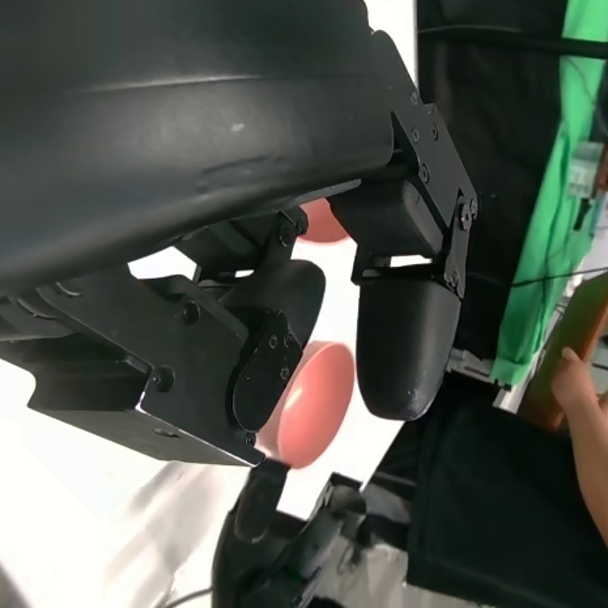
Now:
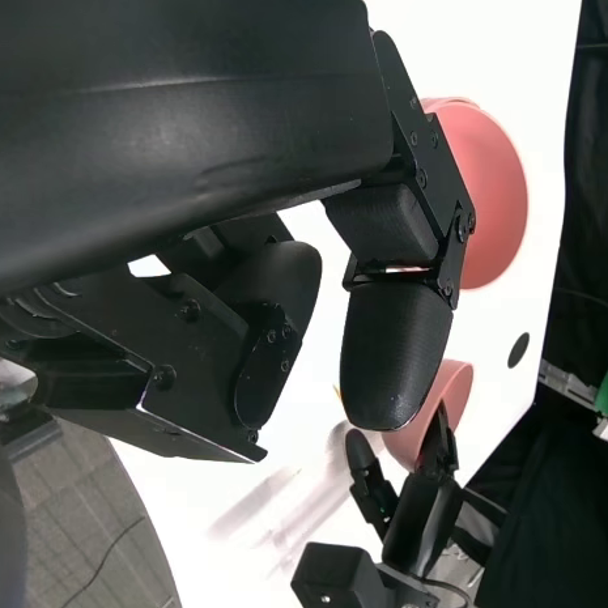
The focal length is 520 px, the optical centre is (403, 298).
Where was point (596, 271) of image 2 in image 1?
[472, 247]
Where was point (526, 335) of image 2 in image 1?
hidden
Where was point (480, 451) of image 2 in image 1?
[385, 436]
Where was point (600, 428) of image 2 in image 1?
[499, 398]
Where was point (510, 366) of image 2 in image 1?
hidden
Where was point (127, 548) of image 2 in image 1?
out of view
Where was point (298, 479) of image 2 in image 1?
[184, 487]
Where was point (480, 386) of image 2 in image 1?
hidden
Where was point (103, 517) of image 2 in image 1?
out of view
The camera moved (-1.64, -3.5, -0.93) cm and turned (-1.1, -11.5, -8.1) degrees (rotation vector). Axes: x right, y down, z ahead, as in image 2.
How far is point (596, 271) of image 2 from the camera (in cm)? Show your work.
Same point in image 1: (472, 247)
Lens distortion: small
Corrected for the turn = (472, 247) rotated by (1.1, 11.5, 8.1) degrees = (590, 253)
Parallax in y = 253 - 271 = -18 px
Pixels from centre = 253 - 298 = -45 px
Depth = (focal length * move down - pixels from centre * move ahead) / parallax = (520 * (-3.5) - (-45) * (-0.93)) / (-18) = (-1820 - 41.85) / (-18) = -1861.85 / (-18) = 103.4 cm
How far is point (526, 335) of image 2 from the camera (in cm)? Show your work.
Same point in image 1: hidden, so can't triangulate
Depth by eye ~ 75.1 cm
